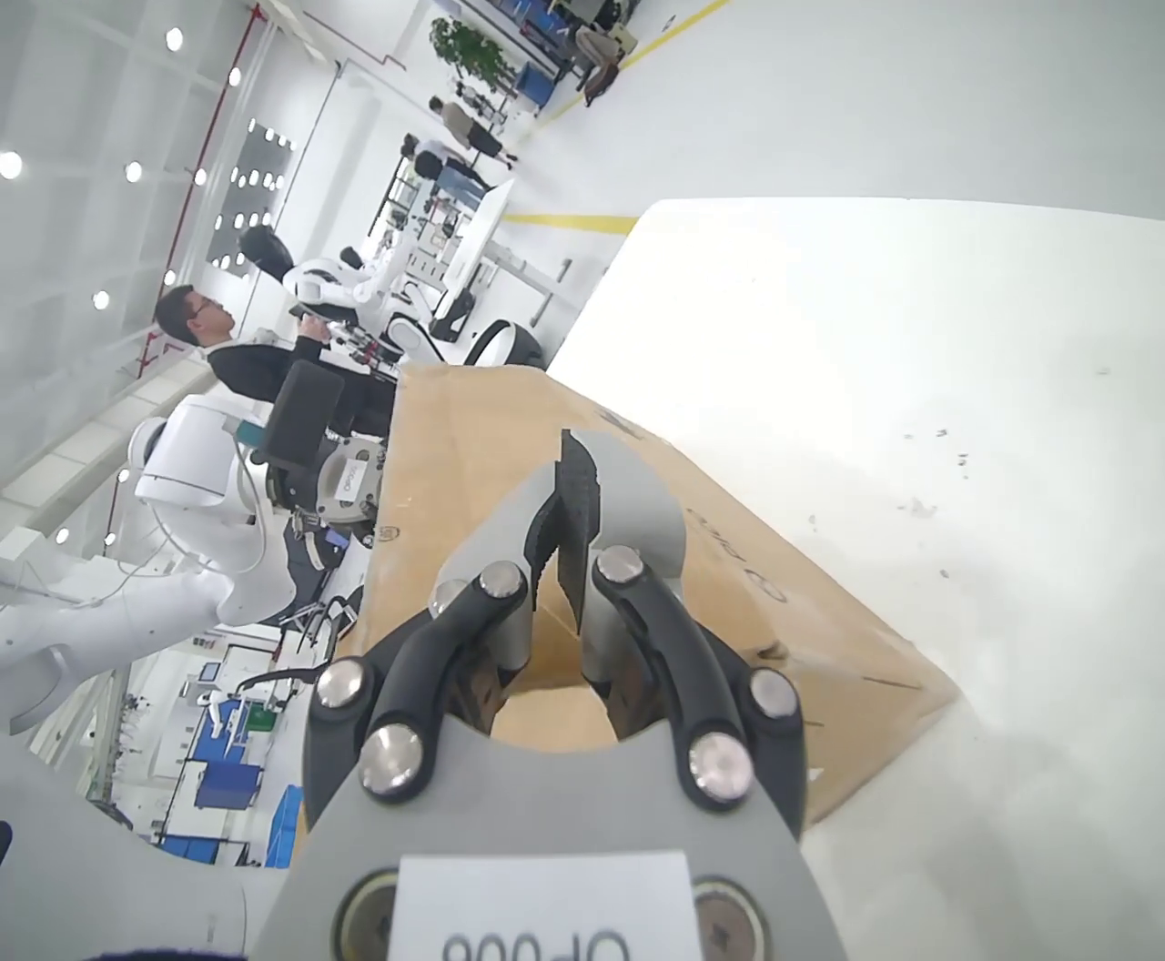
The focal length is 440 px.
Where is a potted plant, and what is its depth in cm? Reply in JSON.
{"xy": [459, 45], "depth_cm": 516.0}
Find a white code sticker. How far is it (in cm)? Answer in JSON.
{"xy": [604, 905], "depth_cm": 4.6}
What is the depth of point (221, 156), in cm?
579.1
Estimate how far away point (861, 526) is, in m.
0.265
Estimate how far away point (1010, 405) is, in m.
0.219
